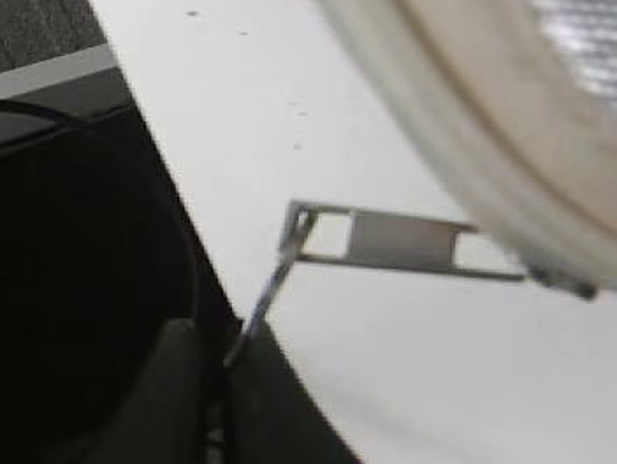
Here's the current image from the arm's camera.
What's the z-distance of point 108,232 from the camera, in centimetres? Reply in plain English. Point 108,232 is at a depth of 51.6 cm.
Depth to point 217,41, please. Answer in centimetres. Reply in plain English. From where the picture was taken, point 217,41 is about 24.6 cm away.
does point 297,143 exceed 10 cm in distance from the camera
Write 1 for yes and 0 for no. 1
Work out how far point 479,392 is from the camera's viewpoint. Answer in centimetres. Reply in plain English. Point 479,392 is at a depth of 23.0 cm.
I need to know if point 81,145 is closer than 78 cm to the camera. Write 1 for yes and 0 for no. 1
